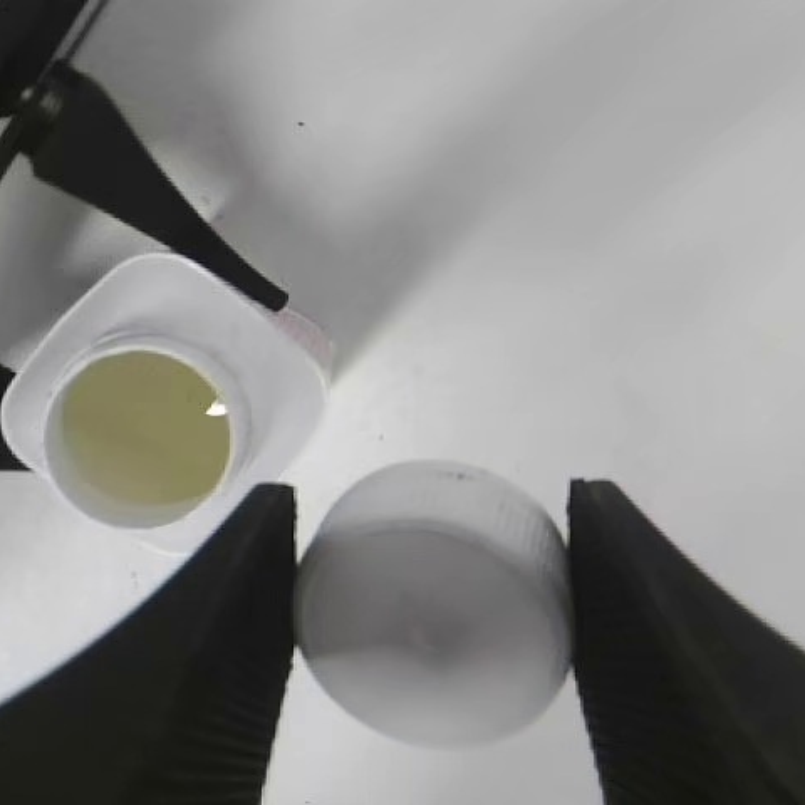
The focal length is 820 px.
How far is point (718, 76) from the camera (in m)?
0.260
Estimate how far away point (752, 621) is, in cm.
8.2
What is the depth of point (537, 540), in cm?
10.8
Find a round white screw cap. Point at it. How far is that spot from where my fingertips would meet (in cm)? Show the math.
Where the fingertips would meet: at (435, 544), depth ≈ 12.1 cm
Round white screw cap: at (435, 601), depth ≈ 10.7 cm
Forward = object depth − fingertip depth = 10.7 − 12.1 = -1.4 cm
Right of the fingertips ≈ 0.0 cm
Down from the fingertips ≈ 0.5 cm
Total distance = √(forward² + right² + down²) = √((-1.4)² + 0.0² + 0.5²) = 1.5 cm
